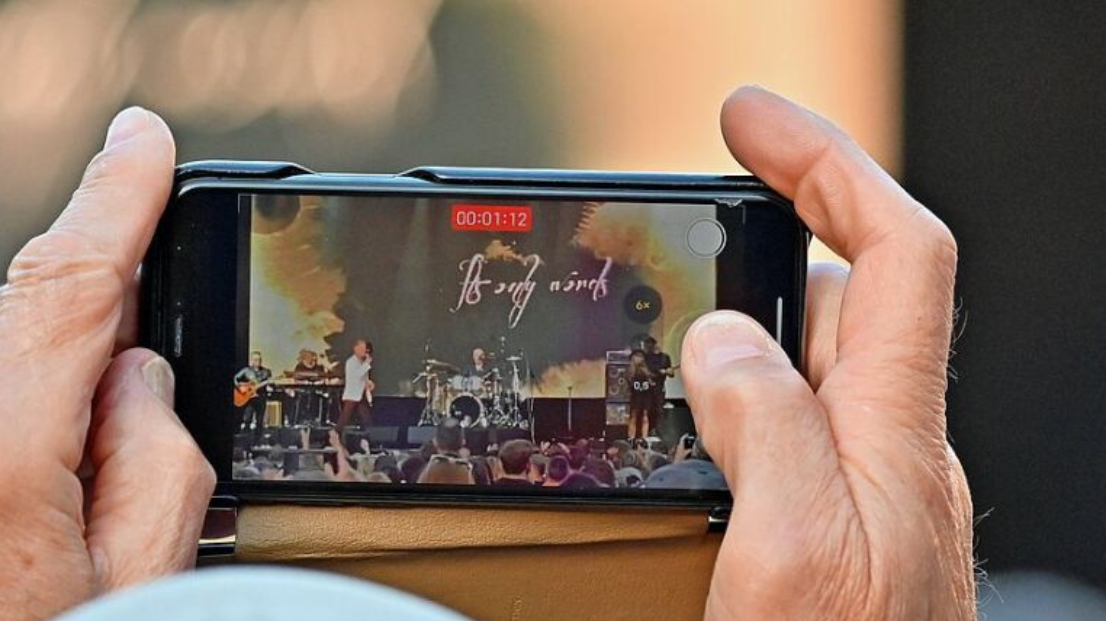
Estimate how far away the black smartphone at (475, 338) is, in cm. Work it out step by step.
Opposite edges: (139, 326), (803, 351)
Actual size across the view: about 13.8 cm
Size in pixels = sqrt((803 - 139)^2 + (351 - 326)^2) = 664 px
Focal length: about 7080 px
Distance from the camera = focal length * actual size / size in pixels = 7080 * 13.8 / 664 = 147.1 cm
